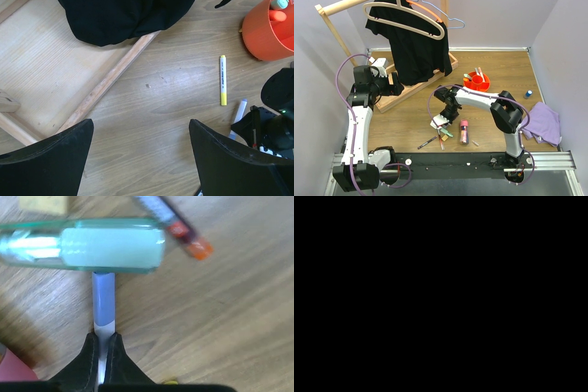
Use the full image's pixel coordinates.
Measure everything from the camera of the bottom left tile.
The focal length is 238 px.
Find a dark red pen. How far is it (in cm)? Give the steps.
Pixel: (153, 207)
Opposite edges: (150, 213), (166, 198)
Span in the image = √((166 - 150)² + (213 - 198)²) = 22 px
True span ≈ 1.1 cm
Depth = focal length · true span / span in the image = 238 · 1.1 / 22 = 11.9 cm
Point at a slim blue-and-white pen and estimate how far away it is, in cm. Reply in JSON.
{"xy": [103, 297], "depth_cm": 12.4}
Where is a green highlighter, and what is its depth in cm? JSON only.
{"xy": [81, 243], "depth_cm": 11.2}
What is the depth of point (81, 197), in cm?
11.5
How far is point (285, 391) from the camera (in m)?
0.175
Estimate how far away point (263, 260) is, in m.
0.128
